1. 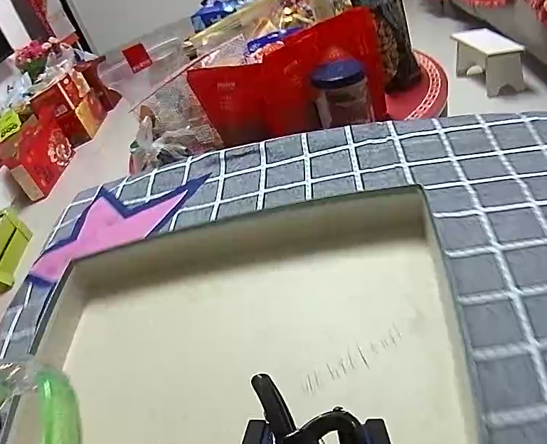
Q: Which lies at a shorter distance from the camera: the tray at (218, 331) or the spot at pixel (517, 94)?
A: the tray at (218, 331)
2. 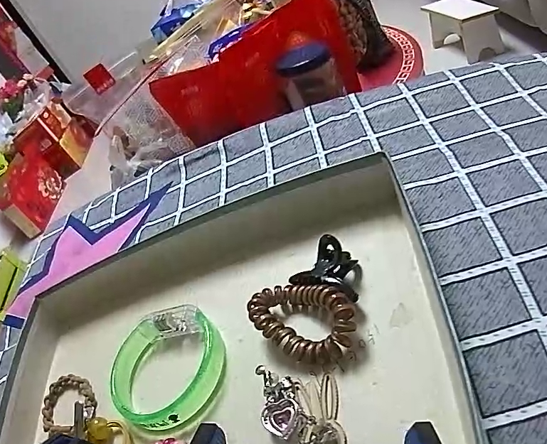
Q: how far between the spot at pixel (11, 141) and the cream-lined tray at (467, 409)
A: about 277.6 centimeters
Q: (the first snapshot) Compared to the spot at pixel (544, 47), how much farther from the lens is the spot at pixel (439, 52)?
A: about 66.3 centimeters
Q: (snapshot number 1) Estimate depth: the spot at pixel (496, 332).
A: about 22.0 centimeters
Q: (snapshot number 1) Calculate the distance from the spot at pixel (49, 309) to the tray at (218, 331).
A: about 15.1 centimeters
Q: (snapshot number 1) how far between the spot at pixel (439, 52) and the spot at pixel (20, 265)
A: about 213.5 centimeters
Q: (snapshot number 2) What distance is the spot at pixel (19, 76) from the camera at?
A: about 295.6 centimeters
